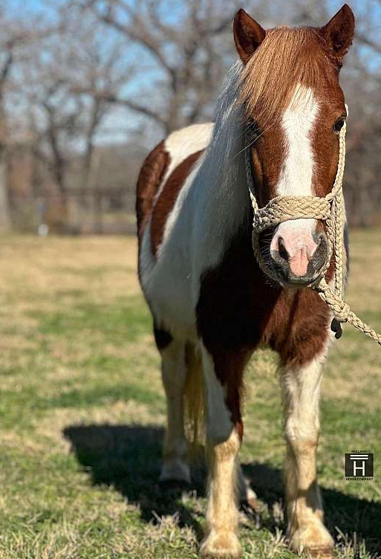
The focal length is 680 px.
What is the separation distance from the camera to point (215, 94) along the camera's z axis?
2741 centimetres

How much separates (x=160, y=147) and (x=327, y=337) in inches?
80.6

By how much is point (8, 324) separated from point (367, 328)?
22.4ft

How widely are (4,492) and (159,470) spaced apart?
923mm

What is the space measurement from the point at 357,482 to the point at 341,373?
2492 millimetres

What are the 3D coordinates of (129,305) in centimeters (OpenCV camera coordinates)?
(-91, 39, 1010)

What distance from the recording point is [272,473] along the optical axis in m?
3.93

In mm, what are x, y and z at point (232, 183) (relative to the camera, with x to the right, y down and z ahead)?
(165, -375, 2646)

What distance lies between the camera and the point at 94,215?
3238cm

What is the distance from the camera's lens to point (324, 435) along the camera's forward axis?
4.51 meters

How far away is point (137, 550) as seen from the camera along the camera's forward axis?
2887 millimetres

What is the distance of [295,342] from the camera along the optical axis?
2815mm

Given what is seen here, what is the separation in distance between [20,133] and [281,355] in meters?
27.1

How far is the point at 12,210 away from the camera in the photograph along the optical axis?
31.7 metres

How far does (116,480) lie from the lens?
151 inches

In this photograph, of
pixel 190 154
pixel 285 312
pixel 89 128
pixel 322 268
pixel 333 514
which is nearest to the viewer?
pixel 322 268

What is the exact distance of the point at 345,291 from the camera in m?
3.27

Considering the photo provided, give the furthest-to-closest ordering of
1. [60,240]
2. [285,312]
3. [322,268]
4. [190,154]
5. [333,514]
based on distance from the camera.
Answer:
[60,240], [190,154], [333,514], [285,312], [322,268]

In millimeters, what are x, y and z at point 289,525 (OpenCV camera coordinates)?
(443, 1105, 3027)

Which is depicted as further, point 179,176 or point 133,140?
point 133,140

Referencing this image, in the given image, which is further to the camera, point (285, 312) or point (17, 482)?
point (17, 482)

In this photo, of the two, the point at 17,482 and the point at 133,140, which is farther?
the point at 133,140

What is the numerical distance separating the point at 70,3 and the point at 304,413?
85.8 feet
